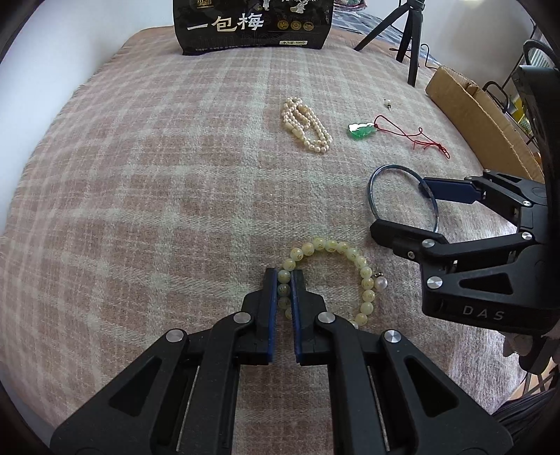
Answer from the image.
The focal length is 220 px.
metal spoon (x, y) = not visible
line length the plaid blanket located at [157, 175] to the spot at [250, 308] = 4.6 inches
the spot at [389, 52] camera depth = 13.1 inches
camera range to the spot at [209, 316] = 4.2 inches
